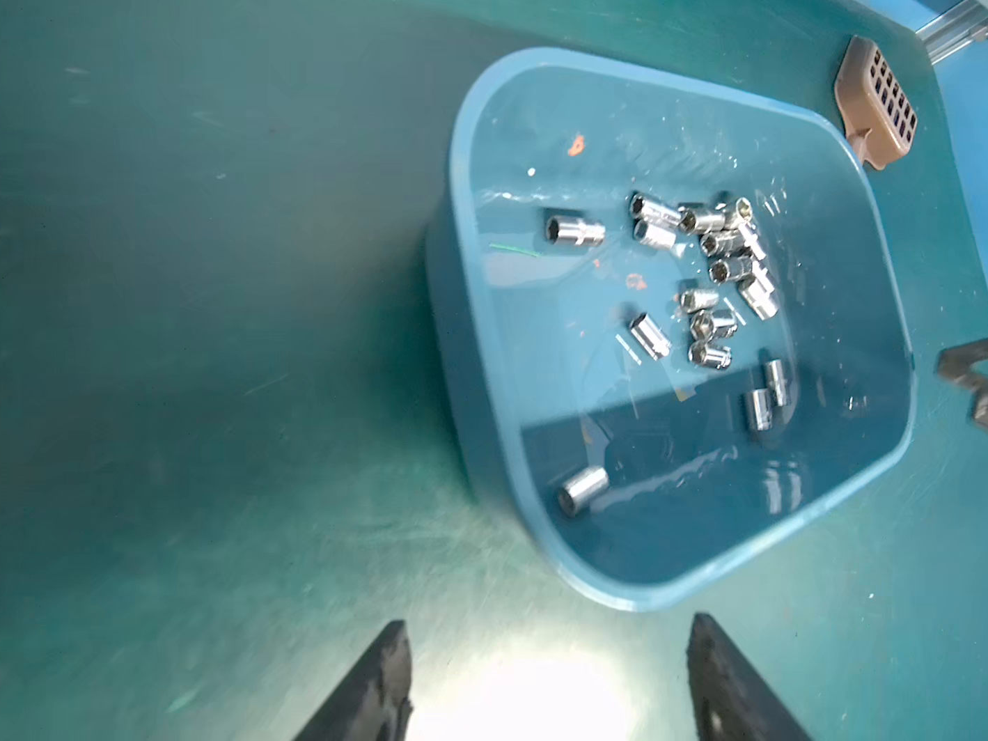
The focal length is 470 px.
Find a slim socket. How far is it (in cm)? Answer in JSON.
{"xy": [644, 208], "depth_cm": 23.3}
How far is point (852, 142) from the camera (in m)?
0.390
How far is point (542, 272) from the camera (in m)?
0.205
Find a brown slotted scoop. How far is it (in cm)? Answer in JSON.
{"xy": [872, 101], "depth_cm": 37.6}
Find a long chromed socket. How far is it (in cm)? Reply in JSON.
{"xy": [588, 484], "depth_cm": 19.7}
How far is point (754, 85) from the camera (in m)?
0.321
